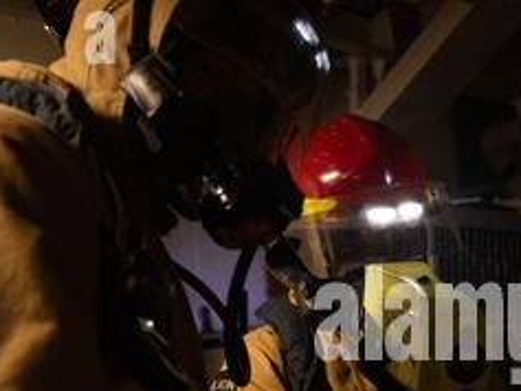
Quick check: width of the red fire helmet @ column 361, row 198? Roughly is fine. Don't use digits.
Twenty-nine centimetres.
